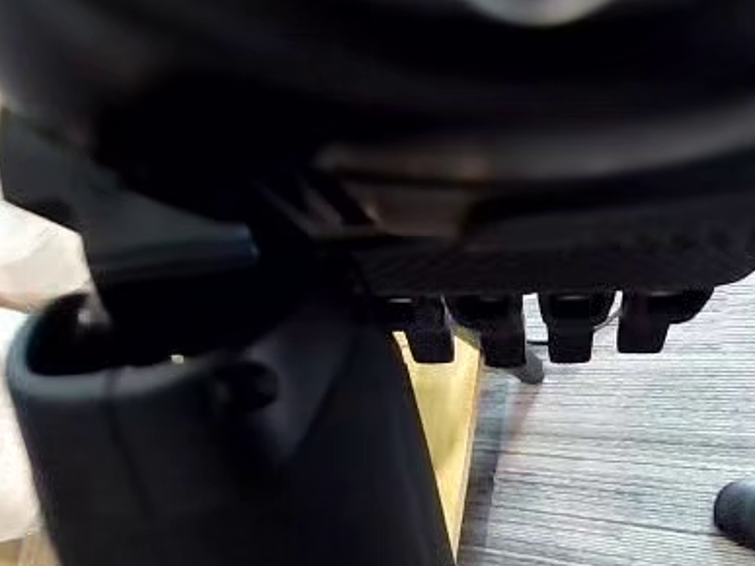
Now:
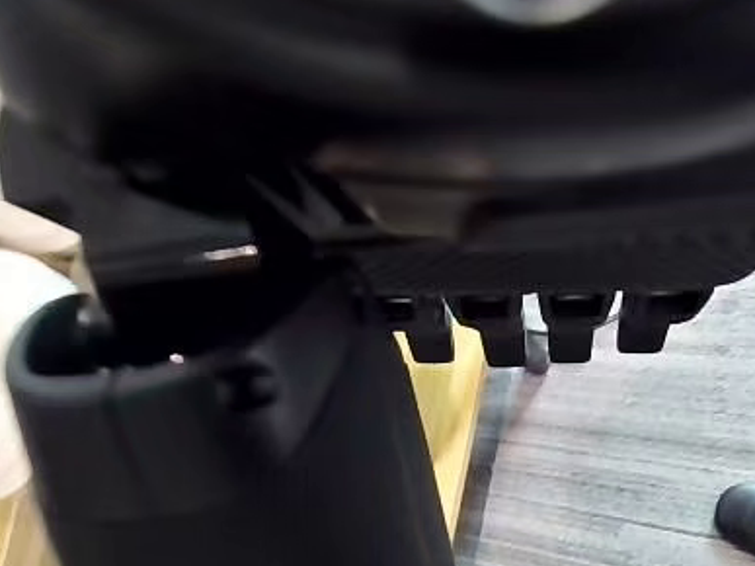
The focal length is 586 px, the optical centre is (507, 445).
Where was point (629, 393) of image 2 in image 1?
[625, 395]
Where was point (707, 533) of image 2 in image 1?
[707, 531]
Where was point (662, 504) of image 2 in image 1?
[662, 505]
